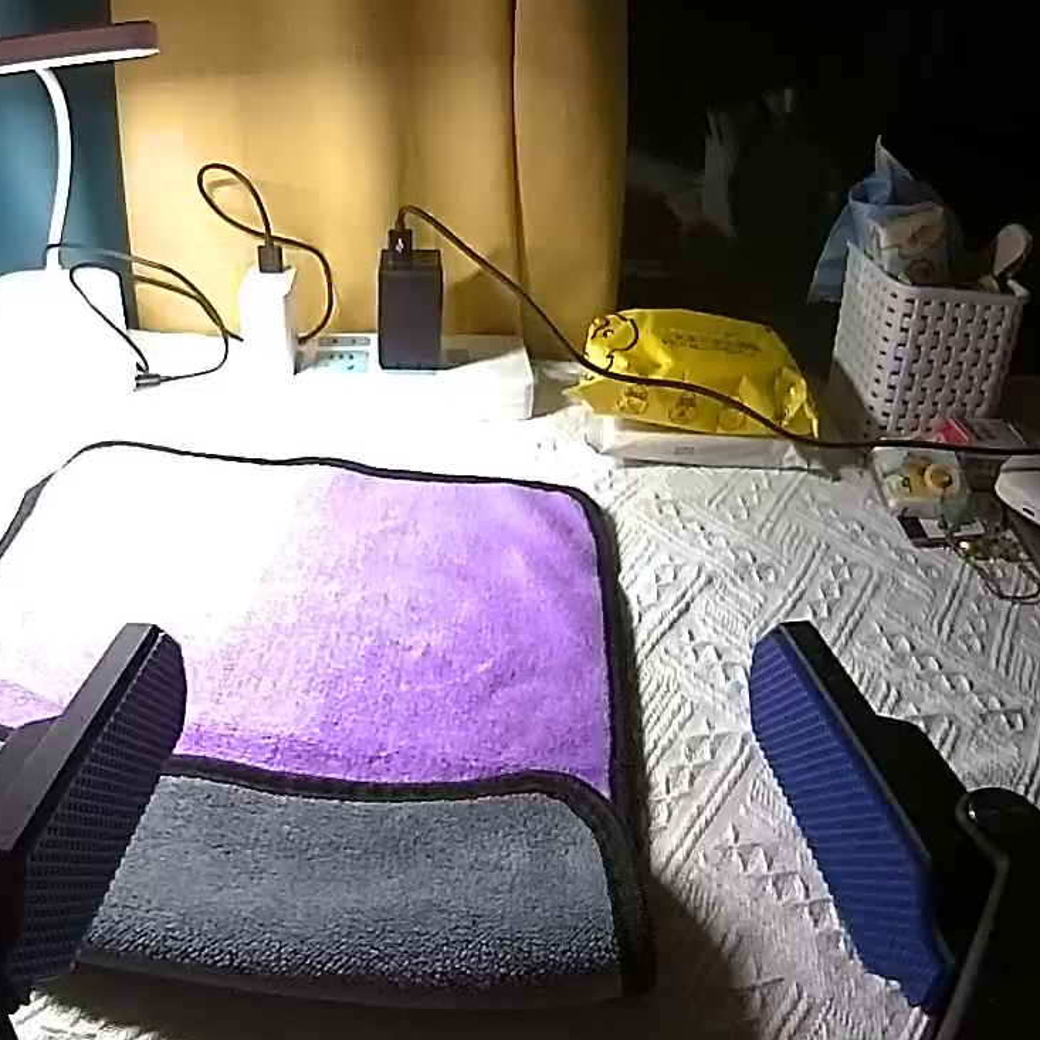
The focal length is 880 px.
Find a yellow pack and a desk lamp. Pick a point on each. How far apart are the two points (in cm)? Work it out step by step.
Yellow pack: pixel (656, 352), depth: about 48.4 cm
Desk lamp: pixel (40, 307), depth: about 49.9 cm
Gap in the image plane: about 37.4 cm
Depth gap = 49.9 - 48.4 = 1.5 cm
Distance = sqrt(gap in the image plane^2 + depth gap^2) = sqrt(37.4^2 + 1.5^2) = 37.4 cm
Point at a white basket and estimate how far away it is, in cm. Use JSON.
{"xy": [915, 352], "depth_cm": 47.1}
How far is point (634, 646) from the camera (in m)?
0.36
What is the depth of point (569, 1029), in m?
0.21
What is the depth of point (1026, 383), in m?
0.51
